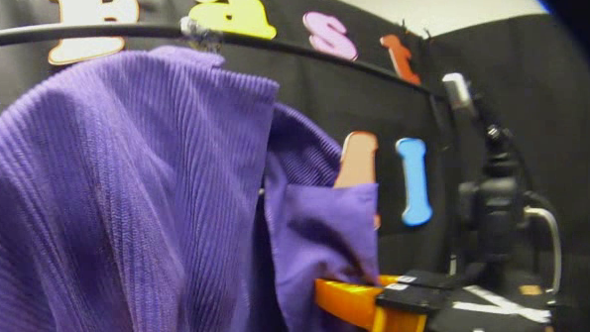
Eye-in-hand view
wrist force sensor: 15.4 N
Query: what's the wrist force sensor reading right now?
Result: 15.4 N
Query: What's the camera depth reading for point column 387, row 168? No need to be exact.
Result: Roughly 0.87 m.
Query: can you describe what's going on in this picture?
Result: a purple ribbed piece of clothing or cloth fills the left side, with an orange gripper at its lower edge. behind it is a dark backdrop with colourful letter shapes on it, and some black equipment stands on the right. the image is a bit blurry.
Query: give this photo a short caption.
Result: a purple corduroy-like garment in front of a black backdrop with colourful letters.
